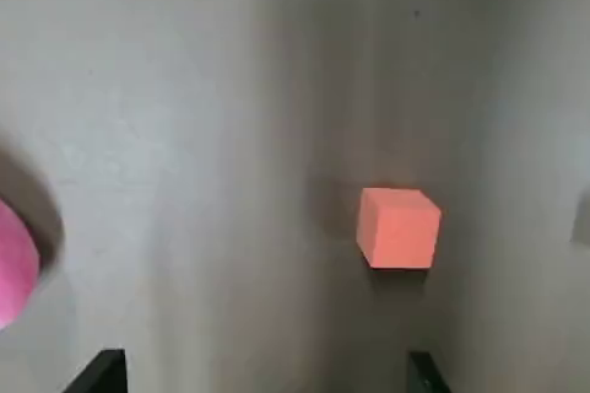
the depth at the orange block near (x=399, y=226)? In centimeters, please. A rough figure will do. 44 centimeters
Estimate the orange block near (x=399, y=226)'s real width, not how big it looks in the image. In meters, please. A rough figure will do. 0.08 meters
